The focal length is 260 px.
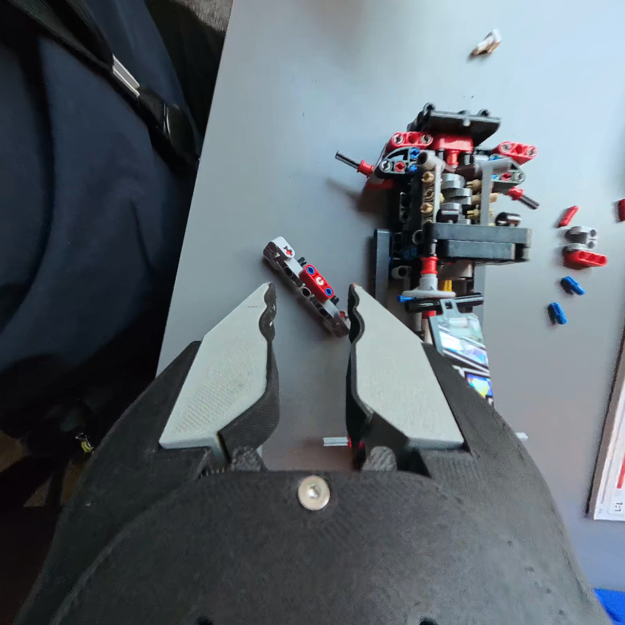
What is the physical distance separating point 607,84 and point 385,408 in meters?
0.287

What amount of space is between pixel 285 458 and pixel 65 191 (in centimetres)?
18.6

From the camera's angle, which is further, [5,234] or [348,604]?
[5,234]

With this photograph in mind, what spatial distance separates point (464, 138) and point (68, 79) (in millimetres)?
191

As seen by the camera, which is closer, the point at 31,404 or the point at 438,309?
the point at 438,309

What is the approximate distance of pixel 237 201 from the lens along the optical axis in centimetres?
16.2

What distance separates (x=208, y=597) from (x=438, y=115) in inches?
7.55

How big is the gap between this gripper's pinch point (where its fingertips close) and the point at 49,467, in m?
0.343

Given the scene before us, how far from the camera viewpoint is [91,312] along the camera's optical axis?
14.8 cm

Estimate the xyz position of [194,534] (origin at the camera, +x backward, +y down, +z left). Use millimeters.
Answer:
(-44, 37, 20)

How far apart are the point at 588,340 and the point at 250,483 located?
25.7cm

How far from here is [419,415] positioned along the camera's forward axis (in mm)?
69

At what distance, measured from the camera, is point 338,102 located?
0.166 m

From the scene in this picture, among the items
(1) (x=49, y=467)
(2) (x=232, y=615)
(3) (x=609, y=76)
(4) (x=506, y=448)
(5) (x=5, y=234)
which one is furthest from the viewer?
(1) (x=49, y=467)

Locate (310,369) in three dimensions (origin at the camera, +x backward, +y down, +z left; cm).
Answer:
(-17.2, 3.8, 0.2)

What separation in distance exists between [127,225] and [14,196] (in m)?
0.046

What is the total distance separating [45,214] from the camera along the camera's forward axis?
0.381 ft

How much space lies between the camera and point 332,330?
16.7cm

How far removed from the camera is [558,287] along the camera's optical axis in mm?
188

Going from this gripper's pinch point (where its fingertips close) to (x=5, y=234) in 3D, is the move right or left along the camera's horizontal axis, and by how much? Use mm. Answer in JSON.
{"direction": "left", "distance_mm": 123}

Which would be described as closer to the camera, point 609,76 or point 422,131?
point 422,131

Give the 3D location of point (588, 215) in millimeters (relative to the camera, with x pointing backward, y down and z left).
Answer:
(-187, -69, -197)

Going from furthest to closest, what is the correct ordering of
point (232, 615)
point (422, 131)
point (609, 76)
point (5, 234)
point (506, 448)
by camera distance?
point (609, 76) → point (422, 131) → point (5, 234) → point (506, 448) → point (232, 615)

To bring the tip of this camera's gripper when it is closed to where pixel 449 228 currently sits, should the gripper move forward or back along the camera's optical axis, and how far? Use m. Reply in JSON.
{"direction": "back", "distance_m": 0.029}

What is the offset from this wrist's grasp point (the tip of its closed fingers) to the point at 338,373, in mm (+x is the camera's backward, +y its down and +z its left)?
(-22, 54, -18)

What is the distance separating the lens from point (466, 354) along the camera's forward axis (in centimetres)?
12.6

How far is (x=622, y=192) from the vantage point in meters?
0.189
